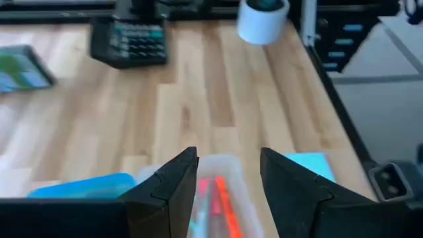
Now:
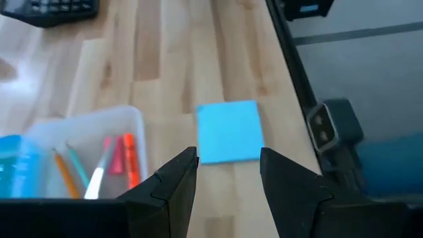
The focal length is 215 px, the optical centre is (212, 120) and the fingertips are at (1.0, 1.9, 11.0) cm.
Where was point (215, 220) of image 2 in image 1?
out of view
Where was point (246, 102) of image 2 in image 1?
[315, 153]
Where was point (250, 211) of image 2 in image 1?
out of view
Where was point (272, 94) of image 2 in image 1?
[335, 148]
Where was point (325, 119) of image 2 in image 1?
[394, 175]
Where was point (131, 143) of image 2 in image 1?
[224, 186]
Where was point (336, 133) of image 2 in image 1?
[408, 188]
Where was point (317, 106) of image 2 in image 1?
[383, 164]
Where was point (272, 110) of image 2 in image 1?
[337, 161]
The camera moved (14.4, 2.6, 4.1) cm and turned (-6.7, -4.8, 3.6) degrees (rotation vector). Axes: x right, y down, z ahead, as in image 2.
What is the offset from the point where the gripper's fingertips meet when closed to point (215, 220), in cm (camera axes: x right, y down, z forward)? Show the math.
In image 1: out of view, so can't triangulate
Depth ≈ 22.7 cm
Right of the camera = (x - centre x) · depth / focal length = (215 - 212) · 22.7 / 215 = 0.3 cm
Down from the camera = (y - centre y) · depth / focal length = (220 - 120) · 22.7 / 215 = 10.6 cm
Offset = (right, down, depth) - fingertips = (0.3, 10.6, 22.7) - (1.0, 1.9, 11.0) = (-0.7, 8.7, 11.7) cm
Between the fingers? no
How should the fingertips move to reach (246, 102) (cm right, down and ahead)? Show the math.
In image 1: (315, 153)
Lens distortion: small
Without the rotation = (315, 153) rotated by (6.7, 4.8, -3.6) degrees = (338, 121)
Shift in x = 338 - 246 = 92 px
Pixels from centre = 338 - 212 = 126 px
Depth = (focal length · move right - pixels from centre · move ahead) / shift = (215 · 14.4 - 126 · 4.1) / 92 = (3096 - 516.6) / 92 = 2579.4 / 92 = 28.0 cm
Right of the camera ≈ 4.3 cm
Down from the camera ≈ -2.5 cm
Offset = (right, down, depth) - fingertips = (4.3, -2.5, 28.0) - (1.0, 1.9, 11.0) = (3.3, -4.4, 17.0) cm
Between the fingers? no
